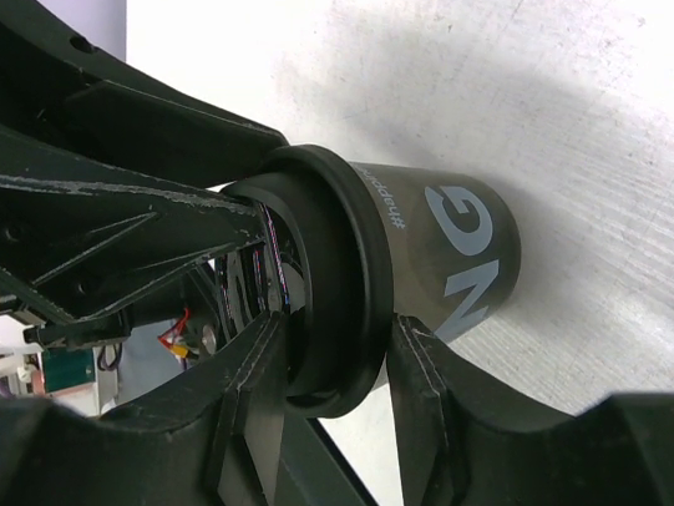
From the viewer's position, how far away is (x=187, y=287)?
0.51 metres

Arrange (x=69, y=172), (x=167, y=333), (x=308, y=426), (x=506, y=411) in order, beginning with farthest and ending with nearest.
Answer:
(x=167, y=333) > (x=308, y=426) > (x=69, y=172) > (x=506, y=411)

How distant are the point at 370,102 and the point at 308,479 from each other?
10.90 inches

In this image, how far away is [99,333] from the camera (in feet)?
1.46

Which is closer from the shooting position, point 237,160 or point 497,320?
point 237,160

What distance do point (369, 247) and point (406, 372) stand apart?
0.04 meters

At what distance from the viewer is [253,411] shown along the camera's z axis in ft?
0.29

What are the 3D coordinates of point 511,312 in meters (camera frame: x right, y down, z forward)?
(0.073, 0.025, 0.206)

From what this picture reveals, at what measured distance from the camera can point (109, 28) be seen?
61.1cm

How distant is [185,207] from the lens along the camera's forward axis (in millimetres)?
149

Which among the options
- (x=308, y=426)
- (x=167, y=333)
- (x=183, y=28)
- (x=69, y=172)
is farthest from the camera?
(x=167, y=333)

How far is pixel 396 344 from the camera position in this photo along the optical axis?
0.410 feet

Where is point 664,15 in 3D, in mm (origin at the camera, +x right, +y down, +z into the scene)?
(100, -72, 146)

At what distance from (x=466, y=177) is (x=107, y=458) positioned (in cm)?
18.6

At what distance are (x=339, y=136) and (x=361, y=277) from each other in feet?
0.55

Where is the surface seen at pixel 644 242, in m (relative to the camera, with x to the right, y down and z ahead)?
(0.102, -0.003, 0.160)

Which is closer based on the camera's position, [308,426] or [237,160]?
[237,160]

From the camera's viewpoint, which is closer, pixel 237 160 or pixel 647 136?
pixel 647 136

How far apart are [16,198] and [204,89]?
309 mm

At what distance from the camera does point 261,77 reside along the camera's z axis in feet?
1.13

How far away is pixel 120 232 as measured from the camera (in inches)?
6.03

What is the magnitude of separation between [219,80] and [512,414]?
384 millimetres

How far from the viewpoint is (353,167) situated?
15.4 cm
